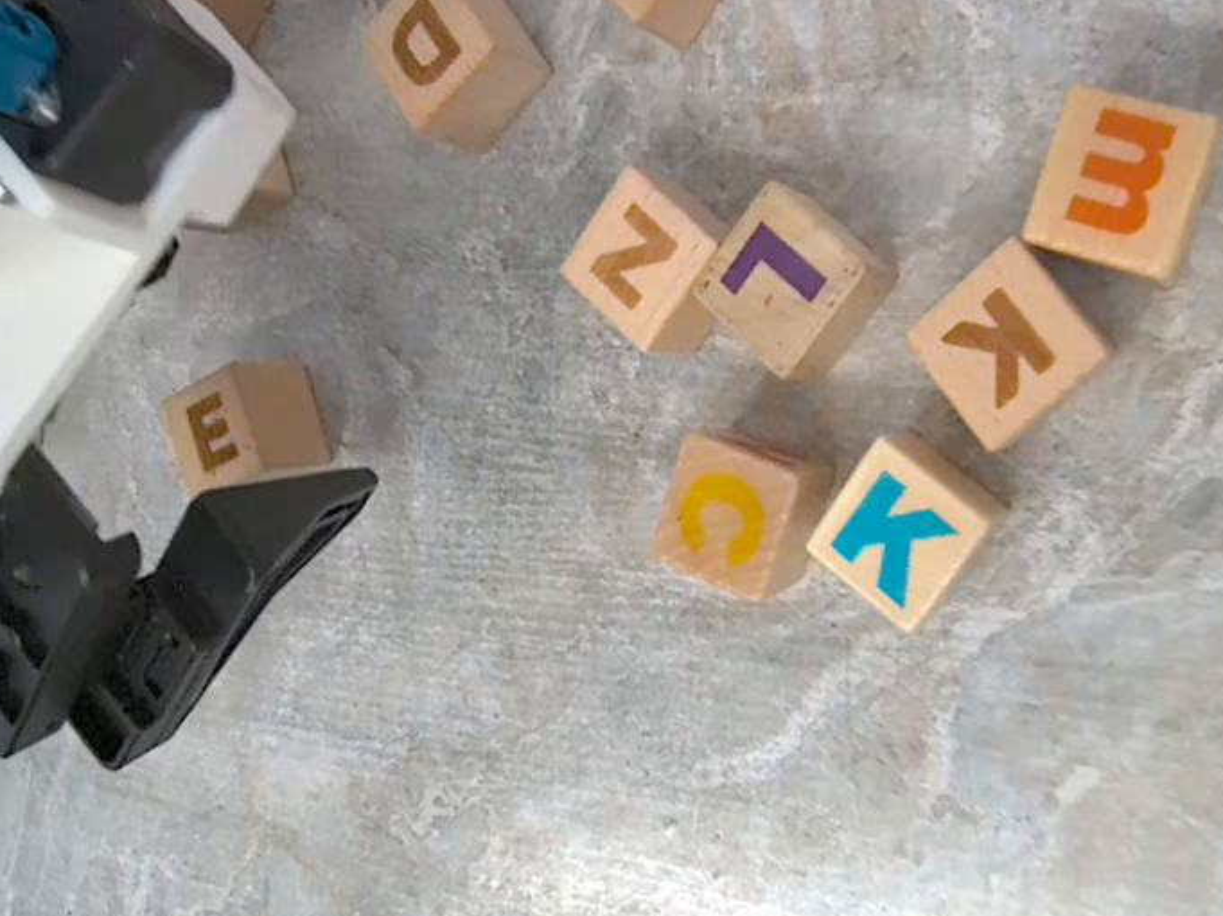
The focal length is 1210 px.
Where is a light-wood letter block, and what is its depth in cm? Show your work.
Pixel: (909, 523)
Endpoints: (856, 591), (949, 466)
Apparent size = √((949 - 856)² + (591 - 466)²) = 156 px
Physical size ≈ 3.2 cm
Distance = focal length · physical size / apparent size = 1210 · 3.2 / 156 = 24.8 cm
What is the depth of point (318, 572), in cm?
36.2
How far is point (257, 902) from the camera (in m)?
0.382
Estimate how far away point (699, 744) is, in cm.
31.5
